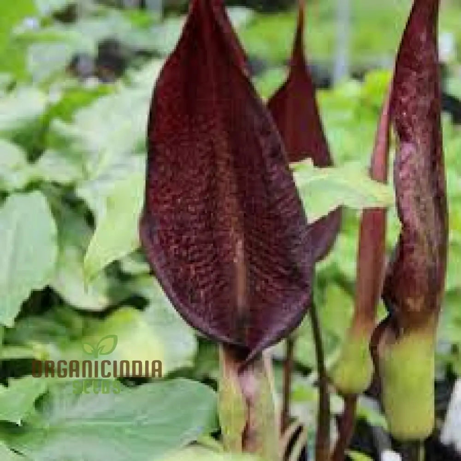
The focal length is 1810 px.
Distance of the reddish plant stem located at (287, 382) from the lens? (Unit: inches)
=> 53.0 in.
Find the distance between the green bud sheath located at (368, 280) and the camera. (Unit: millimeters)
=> 1160 mm.
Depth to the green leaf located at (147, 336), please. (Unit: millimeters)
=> 1394 mm.
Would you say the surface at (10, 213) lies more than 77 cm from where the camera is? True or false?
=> True.
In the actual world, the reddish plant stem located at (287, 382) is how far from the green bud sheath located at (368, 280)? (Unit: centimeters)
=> 21.0 cm.
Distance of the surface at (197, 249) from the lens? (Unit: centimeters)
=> 103.6 cm.
